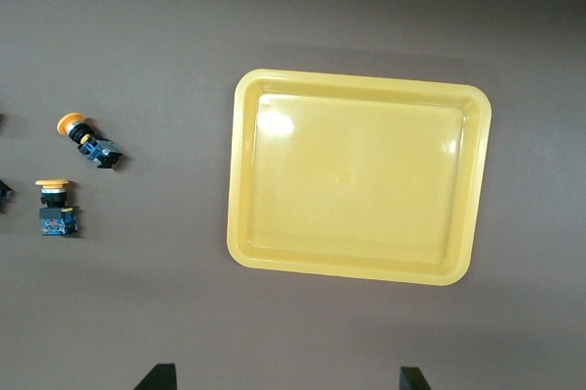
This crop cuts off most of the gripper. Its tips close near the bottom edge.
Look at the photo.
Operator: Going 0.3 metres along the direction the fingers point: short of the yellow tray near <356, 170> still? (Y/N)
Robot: Y
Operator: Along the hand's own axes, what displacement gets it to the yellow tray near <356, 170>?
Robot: You'd move 70 millimetres to the right, 108 millimetres up and 381 millimetres forward.
